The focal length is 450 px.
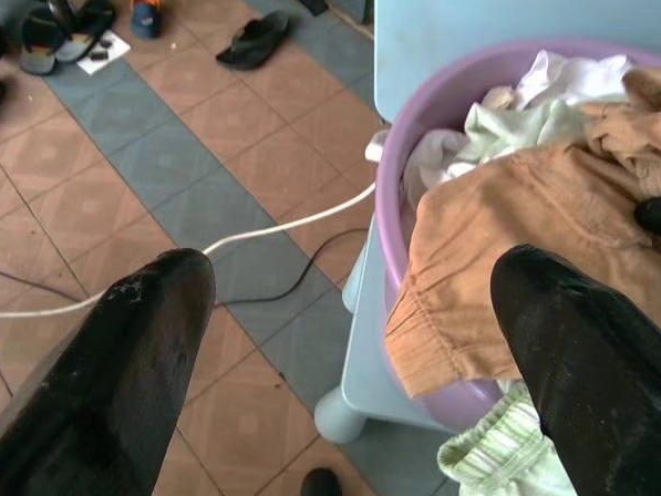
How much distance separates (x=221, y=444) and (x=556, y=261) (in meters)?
0.79

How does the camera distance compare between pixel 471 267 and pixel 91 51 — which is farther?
pixel 91 51

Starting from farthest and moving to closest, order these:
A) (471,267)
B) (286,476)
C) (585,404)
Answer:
1. (286,476)
2. (471,267)
3. (585,404)

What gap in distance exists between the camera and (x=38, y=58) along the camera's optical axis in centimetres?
103.6

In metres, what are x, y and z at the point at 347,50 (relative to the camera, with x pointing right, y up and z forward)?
(0.041, 0.493, 1.111)

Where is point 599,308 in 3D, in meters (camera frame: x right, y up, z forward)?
(0.042, -0.009, 0.069)

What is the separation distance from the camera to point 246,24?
1.08 metres

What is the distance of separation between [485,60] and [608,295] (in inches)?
12.61

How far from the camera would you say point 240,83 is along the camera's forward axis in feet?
3.47

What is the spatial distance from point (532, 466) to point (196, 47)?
1151mm

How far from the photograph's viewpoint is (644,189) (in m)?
0.23

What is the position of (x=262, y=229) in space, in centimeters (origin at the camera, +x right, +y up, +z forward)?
(-14.0, 3.7, 92.7)

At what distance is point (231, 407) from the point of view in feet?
2.60

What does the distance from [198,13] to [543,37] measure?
3.374 feet

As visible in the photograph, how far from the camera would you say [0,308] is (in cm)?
85.5

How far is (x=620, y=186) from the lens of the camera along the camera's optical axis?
0.23 m

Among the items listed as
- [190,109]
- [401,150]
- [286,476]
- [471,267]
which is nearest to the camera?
[471,267]

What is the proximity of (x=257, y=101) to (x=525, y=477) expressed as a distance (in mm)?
980

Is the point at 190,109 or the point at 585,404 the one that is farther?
the point at 190,109

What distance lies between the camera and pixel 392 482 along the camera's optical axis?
75.3cm

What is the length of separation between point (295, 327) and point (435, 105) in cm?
59.9

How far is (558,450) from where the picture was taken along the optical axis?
0.08m

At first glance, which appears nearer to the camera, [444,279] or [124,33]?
[444,279]
